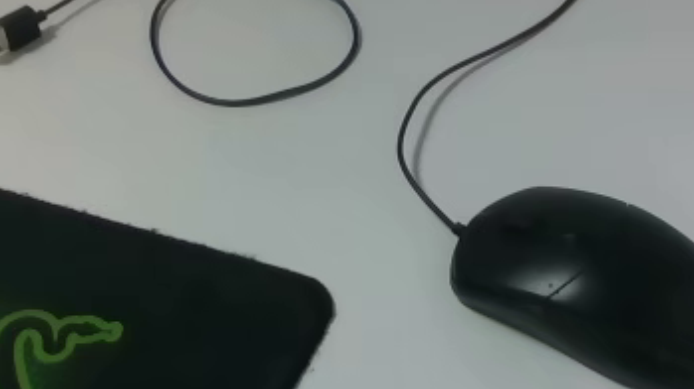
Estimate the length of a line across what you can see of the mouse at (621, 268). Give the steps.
Physical size ≈ 5.9 cm
Edge pixels: (575, 359), (649, 214)
Apparent size = √((649 - 575)² + (359 - 214)²) = 163 px
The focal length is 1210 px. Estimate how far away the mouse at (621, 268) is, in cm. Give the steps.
Distance from the camera = focal length · physical size / apparent size = 1210 · 5.9 / 163 = 43.8 cm
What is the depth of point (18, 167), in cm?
52.5
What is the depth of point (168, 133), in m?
0.530
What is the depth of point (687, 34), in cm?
53.9
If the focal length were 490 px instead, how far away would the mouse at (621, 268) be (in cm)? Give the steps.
Distance from the camera = focal length · physical size / apparent size = 490 · 5.9 / 163 = 17.7 cm
